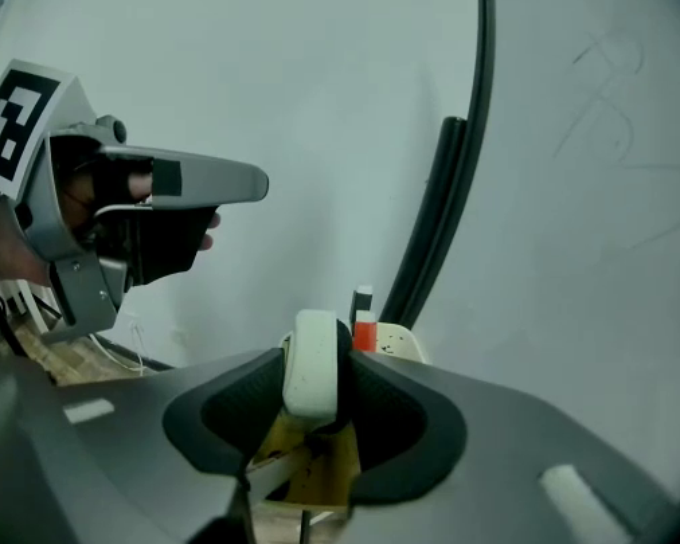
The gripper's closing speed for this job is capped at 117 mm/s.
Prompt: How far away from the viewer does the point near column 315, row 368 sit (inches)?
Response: 3.9

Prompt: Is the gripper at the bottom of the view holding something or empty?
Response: The gripper is closed around a pale, whitish object.

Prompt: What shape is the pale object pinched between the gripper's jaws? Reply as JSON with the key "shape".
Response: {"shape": "rounded rectangular block"}

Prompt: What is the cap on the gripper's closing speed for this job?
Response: The closing speed is capped at 117 mm/s.

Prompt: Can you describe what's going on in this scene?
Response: A gripper in the foreground holds a pale object above a yellowish container, in front of a whiteboard with faint marks on it. On the left, a hand is operating a second grey gripper with a black and white square marker attached, and a bit of wood-look floor shows below it.

